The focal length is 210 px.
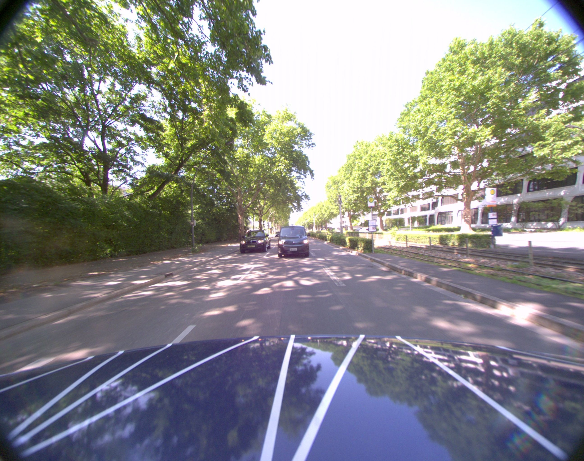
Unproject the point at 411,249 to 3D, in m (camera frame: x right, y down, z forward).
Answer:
(7.91, 1.13, 13.76)

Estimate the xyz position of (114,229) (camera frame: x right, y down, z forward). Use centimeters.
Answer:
(-1087, -18, 1249)

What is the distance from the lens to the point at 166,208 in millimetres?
16601

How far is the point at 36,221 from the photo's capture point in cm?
846

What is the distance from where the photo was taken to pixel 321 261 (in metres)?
10.4

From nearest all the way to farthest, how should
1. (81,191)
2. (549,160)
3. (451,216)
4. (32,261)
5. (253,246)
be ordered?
(32,261) < (81,191) < (253,246) < (549,160) < (451,216)

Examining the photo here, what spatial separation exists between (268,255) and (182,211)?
917 cm

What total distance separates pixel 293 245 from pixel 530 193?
39.7 m

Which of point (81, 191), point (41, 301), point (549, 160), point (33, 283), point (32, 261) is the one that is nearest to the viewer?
point (41, 301)

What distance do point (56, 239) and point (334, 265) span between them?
12.5 m

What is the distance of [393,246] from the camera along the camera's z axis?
1662cm

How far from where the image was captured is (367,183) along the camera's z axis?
44.5 metres

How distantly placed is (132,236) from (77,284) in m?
7.37

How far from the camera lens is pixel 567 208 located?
22178 millimetres

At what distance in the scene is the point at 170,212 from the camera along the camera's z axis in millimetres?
18200

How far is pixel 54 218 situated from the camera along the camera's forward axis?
8.75 meters

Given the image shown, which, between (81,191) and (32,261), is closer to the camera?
(32,261)

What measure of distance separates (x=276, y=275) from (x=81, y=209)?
10474 millimetres

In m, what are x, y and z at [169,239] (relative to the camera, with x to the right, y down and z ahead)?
(-10.64, 0.59, 17.69)

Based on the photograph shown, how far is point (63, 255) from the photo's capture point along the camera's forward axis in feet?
31.0

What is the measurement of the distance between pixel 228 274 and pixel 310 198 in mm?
46509

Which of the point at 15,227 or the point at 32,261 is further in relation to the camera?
the point at 32,261
